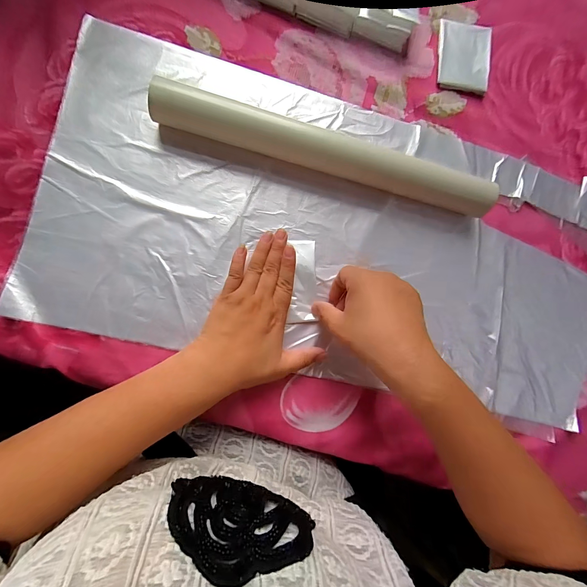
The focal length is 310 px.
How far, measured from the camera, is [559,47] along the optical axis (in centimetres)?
39.2

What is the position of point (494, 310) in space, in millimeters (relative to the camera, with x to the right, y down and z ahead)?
(227, 19, 346)

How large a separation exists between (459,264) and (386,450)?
0.721 ft

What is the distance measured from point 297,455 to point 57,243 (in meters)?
0.316

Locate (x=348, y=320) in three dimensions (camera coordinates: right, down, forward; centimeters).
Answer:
(4.7, 2.3, 26.1)

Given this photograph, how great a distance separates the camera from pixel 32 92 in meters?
0.291

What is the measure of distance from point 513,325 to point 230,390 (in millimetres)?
319

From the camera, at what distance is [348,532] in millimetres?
248

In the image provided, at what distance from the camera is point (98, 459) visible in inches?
8.72

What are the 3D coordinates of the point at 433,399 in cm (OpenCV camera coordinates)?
(10.1, 7.6, 22.0)

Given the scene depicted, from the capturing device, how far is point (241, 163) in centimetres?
32.0

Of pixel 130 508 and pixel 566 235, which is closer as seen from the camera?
pixel 130 508

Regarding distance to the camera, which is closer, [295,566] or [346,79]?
[295,566]

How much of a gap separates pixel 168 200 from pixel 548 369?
45.8 cm

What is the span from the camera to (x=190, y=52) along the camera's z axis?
0.320 metres

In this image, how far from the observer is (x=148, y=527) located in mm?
180

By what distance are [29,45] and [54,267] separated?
21.5cm

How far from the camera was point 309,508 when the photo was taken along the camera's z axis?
0.850 ft

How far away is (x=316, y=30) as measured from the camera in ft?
1.127

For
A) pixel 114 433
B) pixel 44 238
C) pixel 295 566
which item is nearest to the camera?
pixel 295 566

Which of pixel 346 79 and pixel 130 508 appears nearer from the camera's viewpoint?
pixel 130 508

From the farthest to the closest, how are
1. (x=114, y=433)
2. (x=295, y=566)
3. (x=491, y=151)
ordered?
(x=491, y=151) > (x=114, y=433) > (x=295, y=566)

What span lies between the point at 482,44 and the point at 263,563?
0.552 metres
